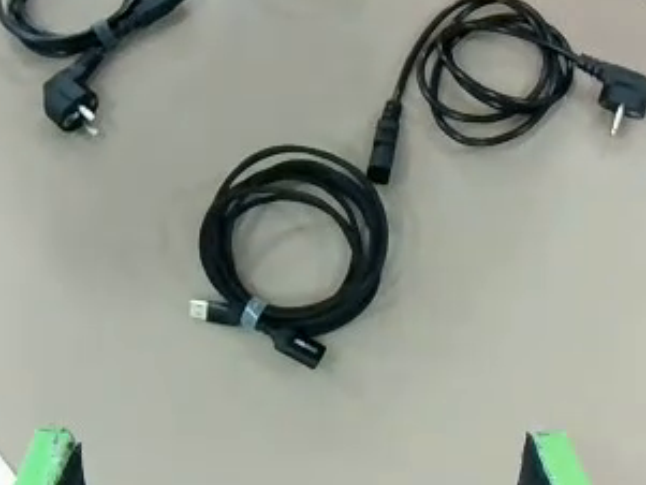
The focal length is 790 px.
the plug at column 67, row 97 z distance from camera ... 54.5 cm
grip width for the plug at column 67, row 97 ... 4.0 cm
